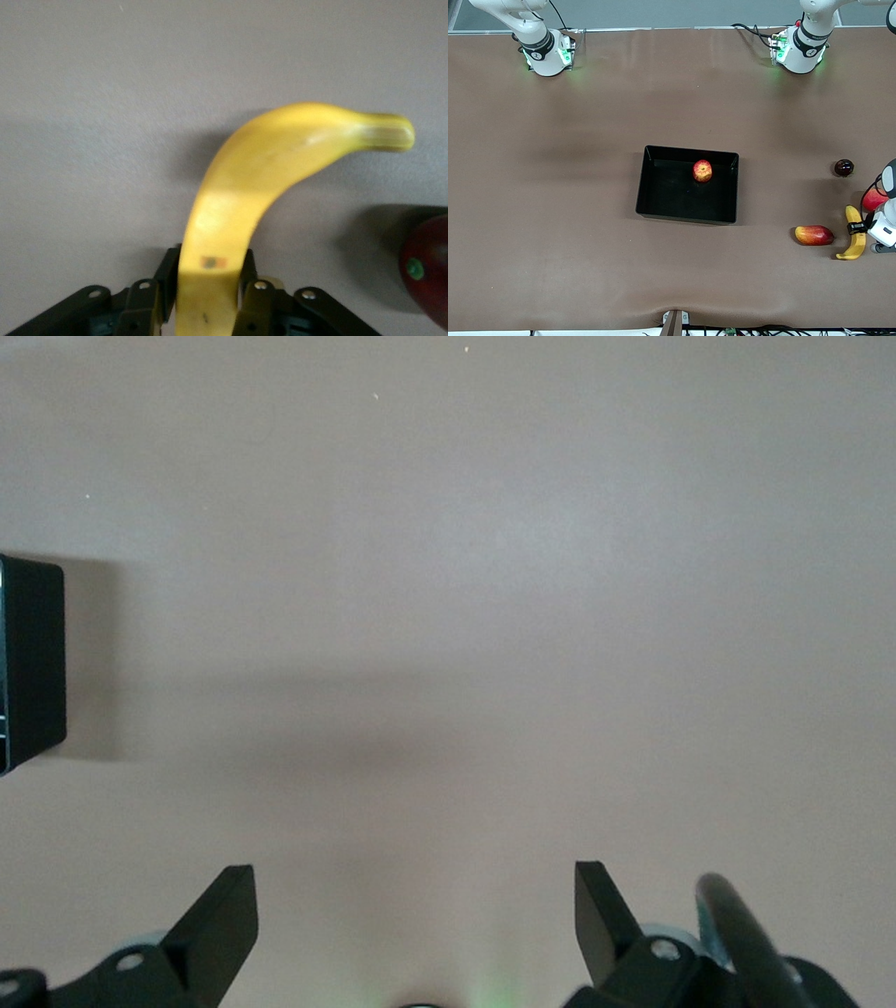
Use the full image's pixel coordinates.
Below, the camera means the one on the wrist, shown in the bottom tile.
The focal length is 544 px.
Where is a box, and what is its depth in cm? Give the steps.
Location: (28, 658)
Edges: (33, 560), (33, 756)
Apparent size = 756 - 560 = 196 px
Real size: about 22.0 cm
Depth = focal length * real size / apparent size = 544 * 22.0 / 196 = 61.1 cm
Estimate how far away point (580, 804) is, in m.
0.691
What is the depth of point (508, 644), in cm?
66.2
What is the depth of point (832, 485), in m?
0.629
